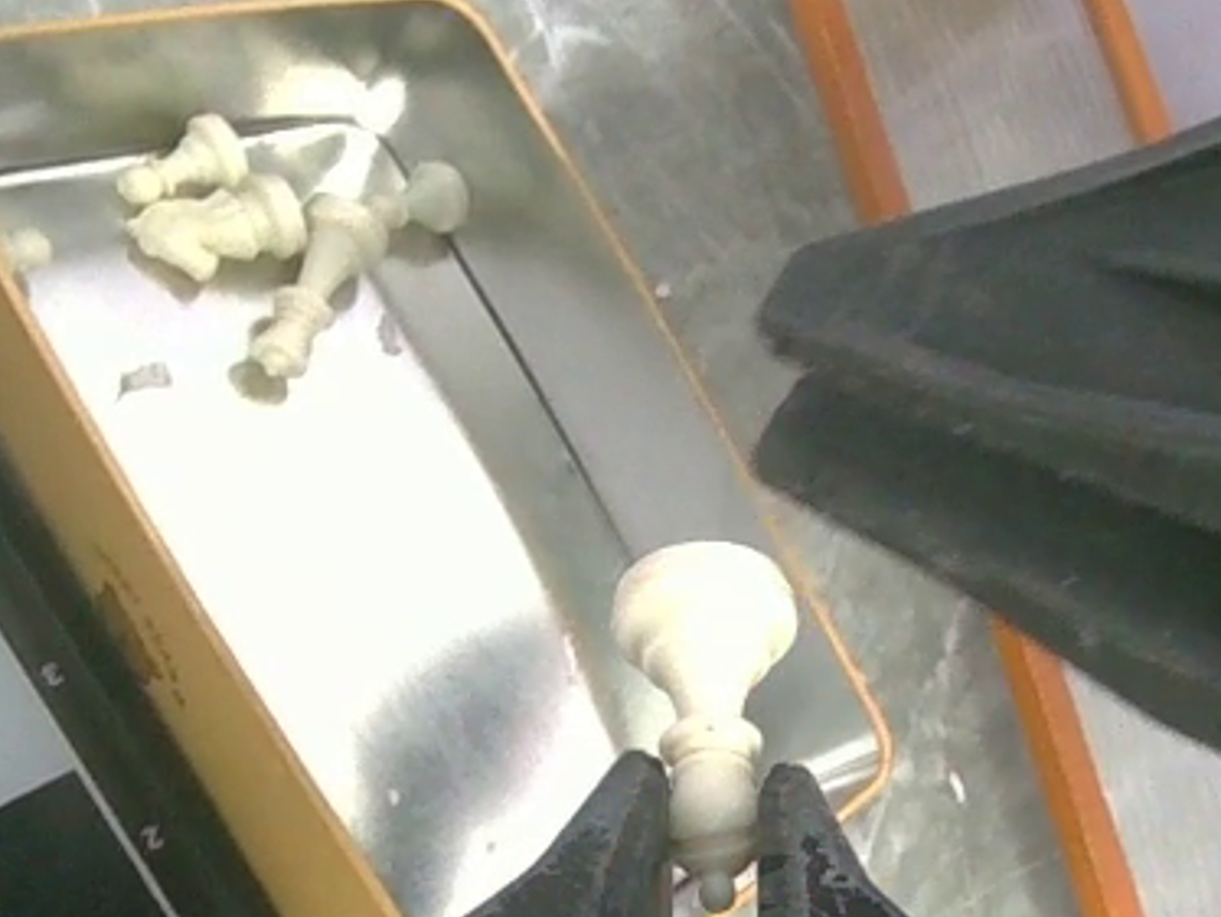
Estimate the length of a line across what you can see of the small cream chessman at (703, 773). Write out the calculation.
Actual size ≈ 3.6 cm
Endpoints: (703, 543), (703, 902)
Size in the image = 902 - 543 = 359 px
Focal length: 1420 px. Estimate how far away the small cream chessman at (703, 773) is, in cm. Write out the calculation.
Distance = focal length × actual size / size in the image = 1420 × 3.6 / 359 = 14.2 cm
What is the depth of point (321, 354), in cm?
30.1
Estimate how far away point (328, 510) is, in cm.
29.0
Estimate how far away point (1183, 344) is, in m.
0.147
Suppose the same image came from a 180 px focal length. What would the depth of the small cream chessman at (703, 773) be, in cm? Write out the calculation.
Distance = focal length × actual size / size in the image = 180 × 3.6 / 359 = 1.8 cm
